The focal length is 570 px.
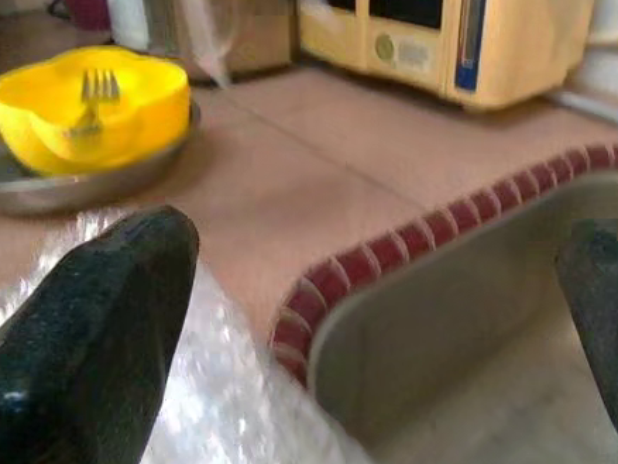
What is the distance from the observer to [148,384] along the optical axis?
0.08m

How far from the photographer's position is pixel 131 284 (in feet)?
0.25

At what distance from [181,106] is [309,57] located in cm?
23.5

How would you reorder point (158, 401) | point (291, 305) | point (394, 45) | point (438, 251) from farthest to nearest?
point (394, 45)
point (438, 251)
point (291, 305)
point (158, 401)

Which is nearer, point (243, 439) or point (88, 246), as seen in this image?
point (88, 246)

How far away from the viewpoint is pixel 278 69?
520mm

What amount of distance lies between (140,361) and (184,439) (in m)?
0.07

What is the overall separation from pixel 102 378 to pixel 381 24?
1.299 ft

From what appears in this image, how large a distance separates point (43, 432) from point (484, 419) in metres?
0.35

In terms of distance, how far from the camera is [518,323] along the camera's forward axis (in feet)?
1.25

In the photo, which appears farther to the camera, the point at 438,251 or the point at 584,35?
the point at 584,35

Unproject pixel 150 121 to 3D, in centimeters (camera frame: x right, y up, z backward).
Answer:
(-8.5, 5.9, -30.4)

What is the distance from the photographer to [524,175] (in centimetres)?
33.8

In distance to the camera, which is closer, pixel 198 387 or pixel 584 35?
pixel 198 387

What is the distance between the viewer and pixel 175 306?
91 millimetres

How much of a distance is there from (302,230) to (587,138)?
225 millimetres

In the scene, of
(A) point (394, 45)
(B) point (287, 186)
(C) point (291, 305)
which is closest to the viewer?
(C) point (291, 305)

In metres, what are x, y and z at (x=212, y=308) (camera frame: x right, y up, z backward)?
(-0.030, -0.024, -0.180)

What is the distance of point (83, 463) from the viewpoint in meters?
0.06

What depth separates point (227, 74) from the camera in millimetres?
482

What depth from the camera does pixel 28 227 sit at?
0.30 meters

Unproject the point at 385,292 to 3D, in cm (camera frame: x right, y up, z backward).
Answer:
(3.8, -3.0, -27.8)

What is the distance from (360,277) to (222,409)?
0.13 m
